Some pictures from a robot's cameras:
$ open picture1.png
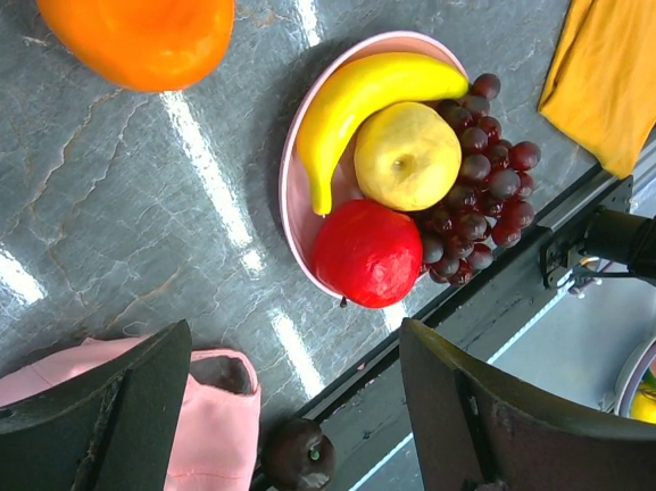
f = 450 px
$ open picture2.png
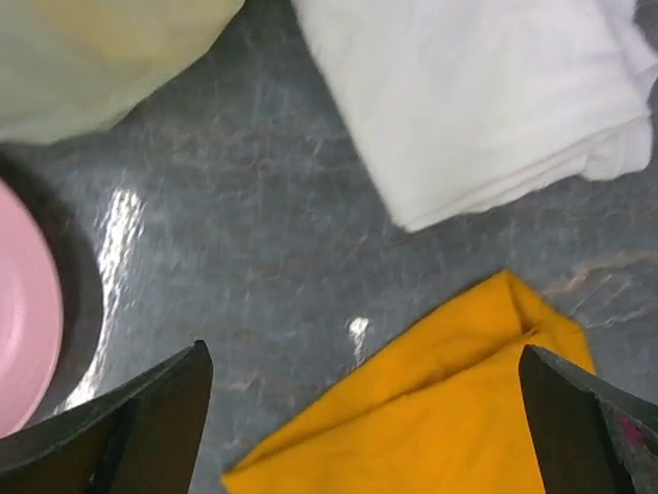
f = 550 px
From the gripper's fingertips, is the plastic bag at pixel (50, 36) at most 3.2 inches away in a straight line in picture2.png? No.
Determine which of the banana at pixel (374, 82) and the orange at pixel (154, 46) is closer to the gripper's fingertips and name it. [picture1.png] The orange.
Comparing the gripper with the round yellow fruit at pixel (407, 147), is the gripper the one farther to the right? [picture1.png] No.
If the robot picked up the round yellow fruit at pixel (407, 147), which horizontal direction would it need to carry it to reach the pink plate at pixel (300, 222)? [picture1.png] Left.
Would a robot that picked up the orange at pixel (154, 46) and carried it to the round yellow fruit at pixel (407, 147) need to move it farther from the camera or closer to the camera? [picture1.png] Farther.
